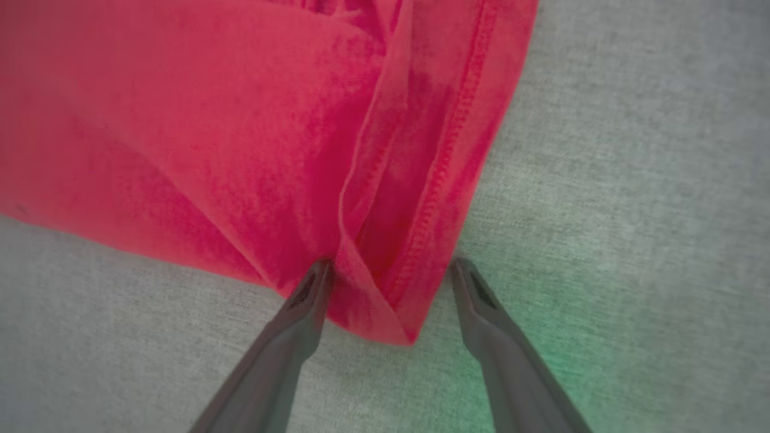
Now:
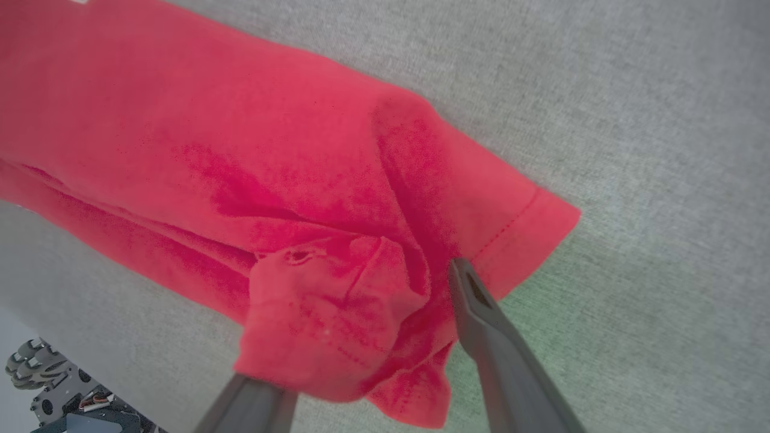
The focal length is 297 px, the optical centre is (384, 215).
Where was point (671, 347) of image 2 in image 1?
[706, 418]
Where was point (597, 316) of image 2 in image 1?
[610, 397]
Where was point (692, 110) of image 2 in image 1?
[686, 126]
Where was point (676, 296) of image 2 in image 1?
[703, 358]
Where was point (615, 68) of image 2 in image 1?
[579, 91]
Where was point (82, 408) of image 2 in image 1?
out of view
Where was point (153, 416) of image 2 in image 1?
out of view
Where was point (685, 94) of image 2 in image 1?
[673, 107]
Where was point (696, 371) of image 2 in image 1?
out of view
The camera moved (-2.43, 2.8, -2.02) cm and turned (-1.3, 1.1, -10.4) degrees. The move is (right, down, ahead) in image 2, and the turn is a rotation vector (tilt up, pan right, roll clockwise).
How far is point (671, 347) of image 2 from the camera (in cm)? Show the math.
Match in image 1: (706, 418)
Lens distortion: too large to triangulate
Depth by eye ≈ 10.9 cm
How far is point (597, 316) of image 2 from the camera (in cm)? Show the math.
Match in image 1: (610, 397)
Lens distortion: too large to triangulate
Depth by eye ≈ 11.3 cm
